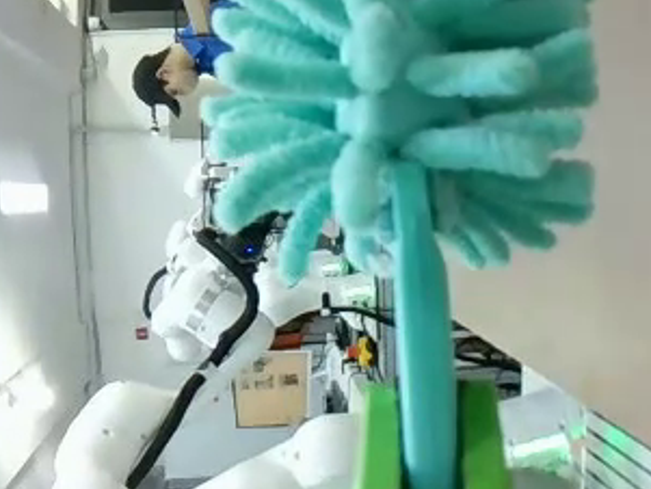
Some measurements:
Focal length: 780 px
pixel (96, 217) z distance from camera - 616.6cm
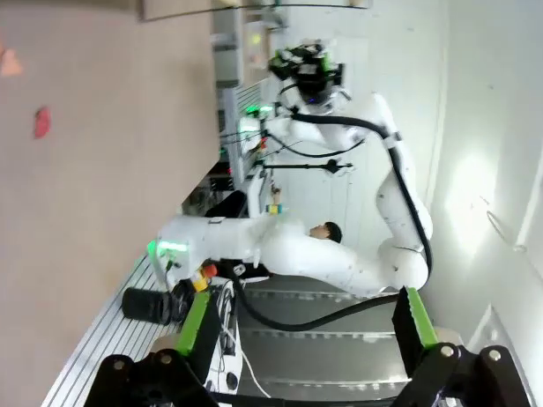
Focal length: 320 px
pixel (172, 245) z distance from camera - 80.0cm
